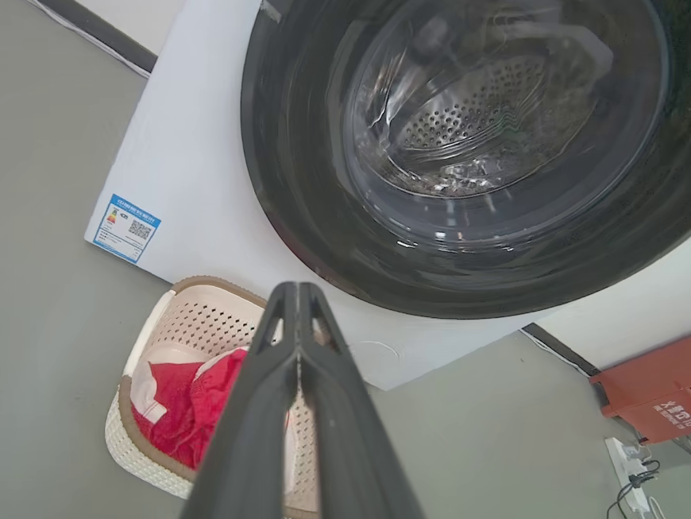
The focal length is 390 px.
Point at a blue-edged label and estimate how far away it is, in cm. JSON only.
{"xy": [125, 230], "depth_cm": 53.3}
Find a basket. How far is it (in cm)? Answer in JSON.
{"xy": [206, 314], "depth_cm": 51.9}
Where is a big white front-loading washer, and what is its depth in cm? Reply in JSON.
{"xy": [496, 122], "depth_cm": 41.8}
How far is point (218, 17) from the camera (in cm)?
34.6
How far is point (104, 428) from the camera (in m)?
0.46
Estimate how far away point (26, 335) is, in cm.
46.3
